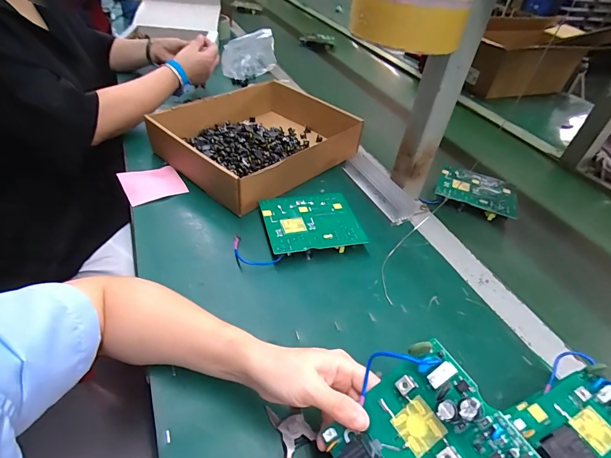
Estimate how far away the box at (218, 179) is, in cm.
63.4
